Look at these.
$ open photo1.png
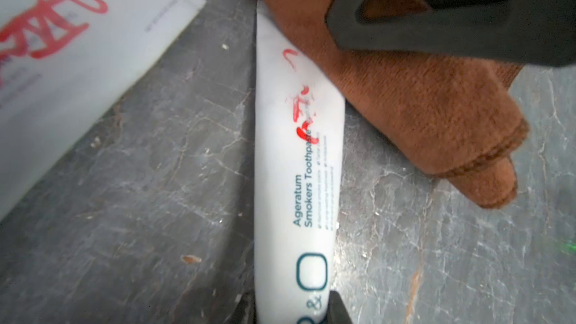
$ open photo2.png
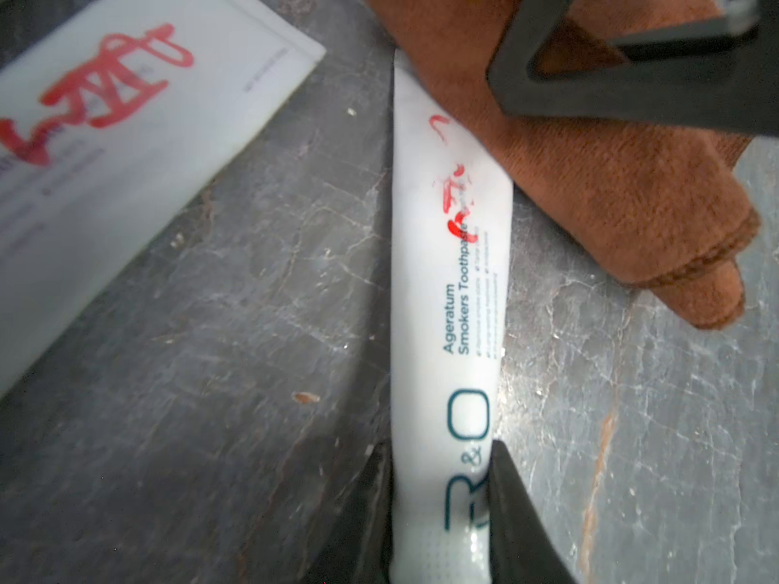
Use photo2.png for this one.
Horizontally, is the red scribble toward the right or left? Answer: Left.
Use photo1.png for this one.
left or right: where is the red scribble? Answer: Left.
